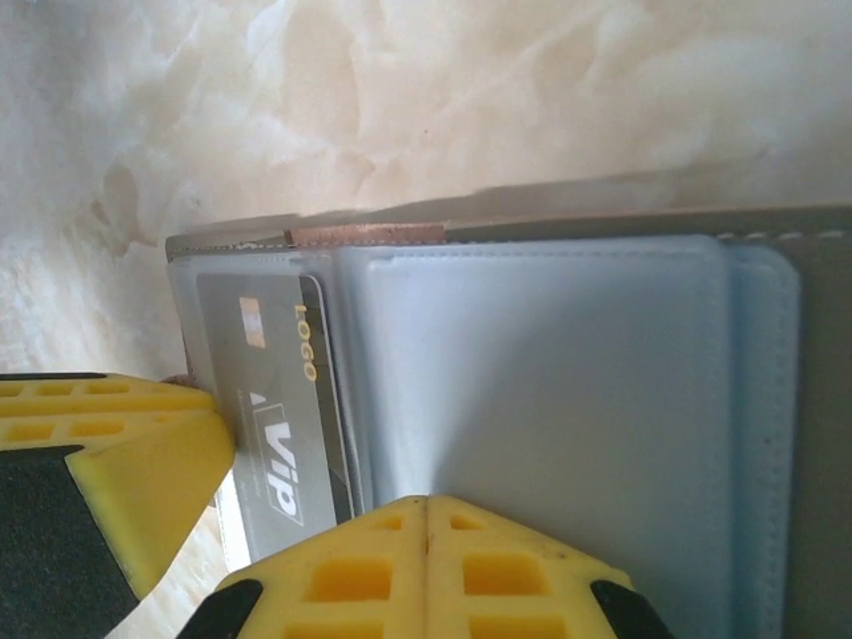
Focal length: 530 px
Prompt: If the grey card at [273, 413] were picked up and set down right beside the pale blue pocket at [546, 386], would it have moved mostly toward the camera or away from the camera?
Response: Toward the camera

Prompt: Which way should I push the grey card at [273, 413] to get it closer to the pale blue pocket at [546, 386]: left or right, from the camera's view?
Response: Right

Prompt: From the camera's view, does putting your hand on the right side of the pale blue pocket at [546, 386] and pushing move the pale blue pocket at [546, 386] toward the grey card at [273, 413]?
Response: Yes

